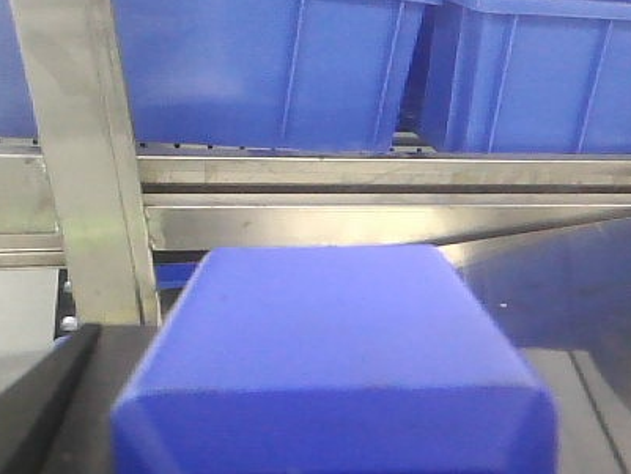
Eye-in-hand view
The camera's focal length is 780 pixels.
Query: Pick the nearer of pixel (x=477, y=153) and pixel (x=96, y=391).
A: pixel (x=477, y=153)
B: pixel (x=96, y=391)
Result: B
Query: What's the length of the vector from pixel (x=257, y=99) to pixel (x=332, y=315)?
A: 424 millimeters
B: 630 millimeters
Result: B
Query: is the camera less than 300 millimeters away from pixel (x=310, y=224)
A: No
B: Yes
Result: A
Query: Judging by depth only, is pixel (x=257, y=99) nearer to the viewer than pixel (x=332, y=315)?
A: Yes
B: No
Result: B
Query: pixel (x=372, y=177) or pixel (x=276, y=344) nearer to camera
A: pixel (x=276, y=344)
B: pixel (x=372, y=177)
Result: A
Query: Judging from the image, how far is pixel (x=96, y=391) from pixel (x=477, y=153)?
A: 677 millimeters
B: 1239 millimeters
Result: A
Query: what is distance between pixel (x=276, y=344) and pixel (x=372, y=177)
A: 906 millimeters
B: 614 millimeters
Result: B
